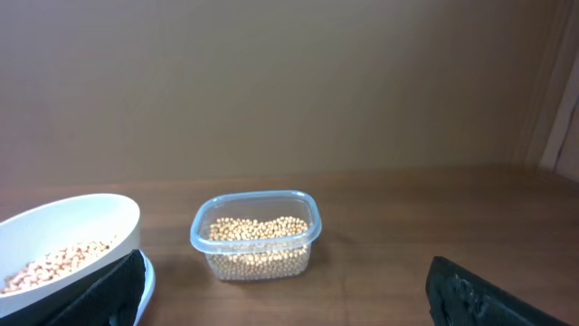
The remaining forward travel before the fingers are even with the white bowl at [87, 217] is 25 cm.
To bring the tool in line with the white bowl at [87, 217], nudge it left.
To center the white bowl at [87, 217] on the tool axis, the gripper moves 26 cm to the left and 15 cm down.
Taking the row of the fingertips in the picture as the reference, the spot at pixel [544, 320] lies below it.
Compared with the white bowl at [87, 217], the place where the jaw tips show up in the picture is lower.
